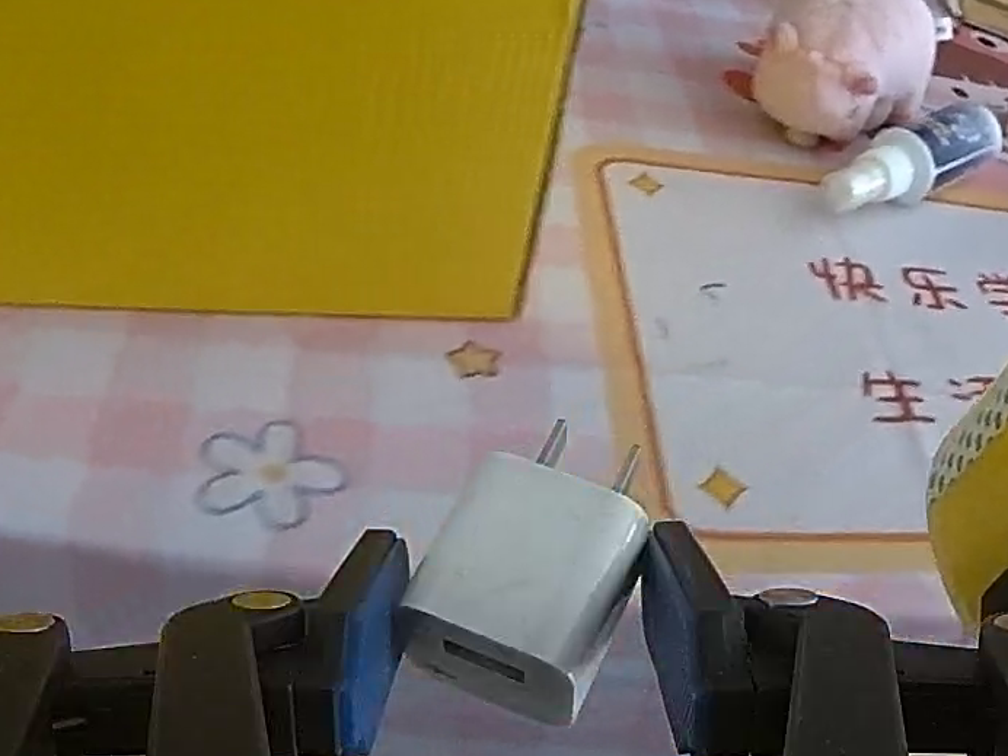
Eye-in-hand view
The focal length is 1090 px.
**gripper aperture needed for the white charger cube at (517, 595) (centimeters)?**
roughly 2.6cm

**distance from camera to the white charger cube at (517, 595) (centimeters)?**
roughly 13.3cm

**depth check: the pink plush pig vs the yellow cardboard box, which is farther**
the pink plush pig

